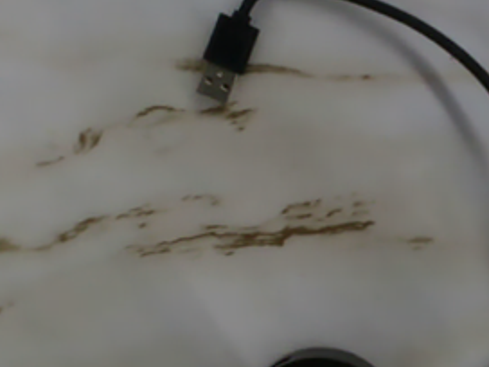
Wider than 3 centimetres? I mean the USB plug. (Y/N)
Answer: N.
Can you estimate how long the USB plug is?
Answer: About 3.1 centimetres.
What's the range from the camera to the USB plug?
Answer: About 28.8 centimetres.
